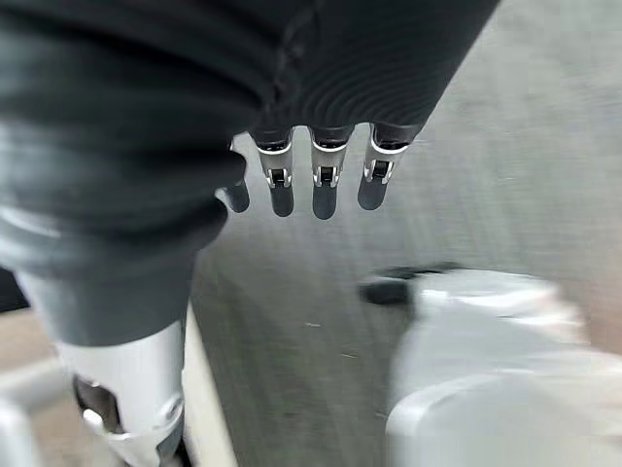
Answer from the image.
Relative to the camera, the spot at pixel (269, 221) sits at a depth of 682mm.
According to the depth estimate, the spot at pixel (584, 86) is 499mm from the camera.
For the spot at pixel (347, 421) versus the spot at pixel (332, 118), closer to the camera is the spot at pixel (332, 118).
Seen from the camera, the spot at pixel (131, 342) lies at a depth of 65mm.
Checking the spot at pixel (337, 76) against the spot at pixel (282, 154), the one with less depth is the spot at pixel (337, 76).
